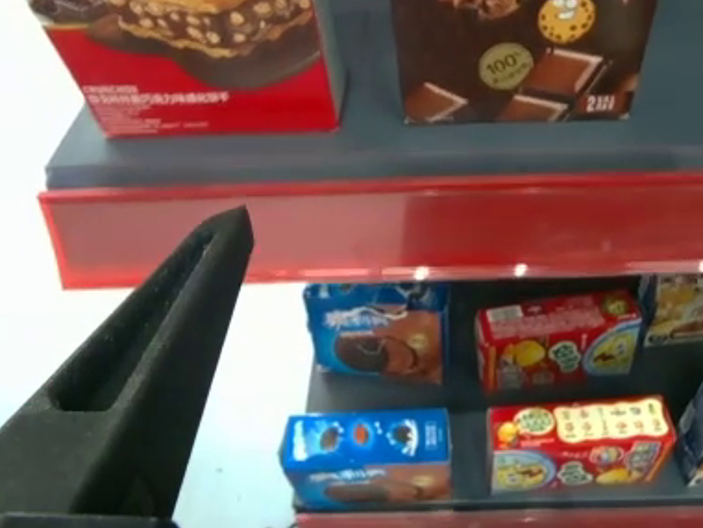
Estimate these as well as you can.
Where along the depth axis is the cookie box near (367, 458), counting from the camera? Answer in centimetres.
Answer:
~47.7 cm.
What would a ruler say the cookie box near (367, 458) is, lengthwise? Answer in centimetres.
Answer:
~13.4 cm.
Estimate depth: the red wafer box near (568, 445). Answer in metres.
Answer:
~0.482 m.
